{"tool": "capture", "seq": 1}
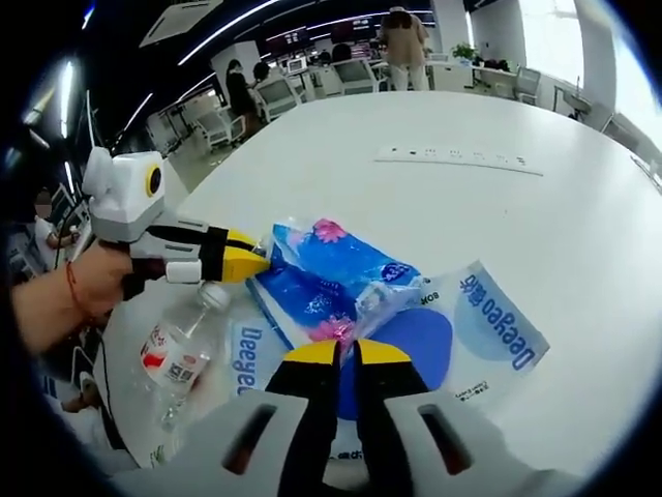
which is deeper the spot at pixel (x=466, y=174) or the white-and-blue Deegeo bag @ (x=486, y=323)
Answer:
the spot at pixel (x=466, y=174)
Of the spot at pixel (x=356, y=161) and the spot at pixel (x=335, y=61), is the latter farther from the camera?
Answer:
yes
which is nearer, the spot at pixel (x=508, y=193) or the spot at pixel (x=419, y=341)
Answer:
the spot at pixel (x=419, y=341)
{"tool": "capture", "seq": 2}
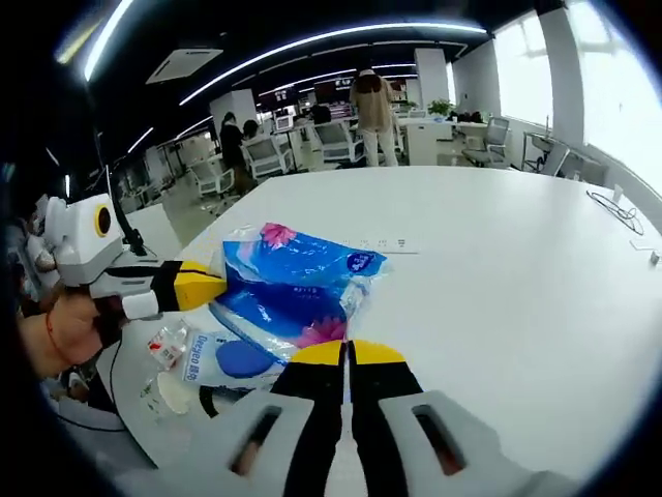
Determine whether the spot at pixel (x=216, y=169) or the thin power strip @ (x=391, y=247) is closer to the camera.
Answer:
the thin power strip @ (x=391, y=247)
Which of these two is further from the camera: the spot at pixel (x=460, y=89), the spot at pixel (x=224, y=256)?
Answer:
the spot at pixel (x=460, y=89)
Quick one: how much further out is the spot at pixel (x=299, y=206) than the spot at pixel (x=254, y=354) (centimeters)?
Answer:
45.4cm
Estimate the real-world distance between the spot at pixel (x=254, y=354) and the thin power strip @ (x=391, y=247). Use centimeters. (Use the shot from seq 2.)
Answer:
34.2cm
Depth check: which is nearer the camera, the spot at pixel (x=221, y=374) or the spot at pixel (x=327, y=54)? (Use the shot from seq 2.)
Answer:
the spot at pixel (x=221, y=374)
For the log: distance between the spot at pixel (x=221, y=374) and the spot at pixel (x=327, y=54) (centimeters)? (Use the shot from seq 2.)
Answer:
603.1cm
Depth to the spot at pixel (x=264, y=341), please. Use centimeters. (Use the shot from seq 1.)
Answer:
14.7cm
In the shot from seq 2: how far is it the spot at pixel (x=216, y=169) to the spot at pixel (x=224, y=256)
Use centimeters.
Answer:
334.1cm
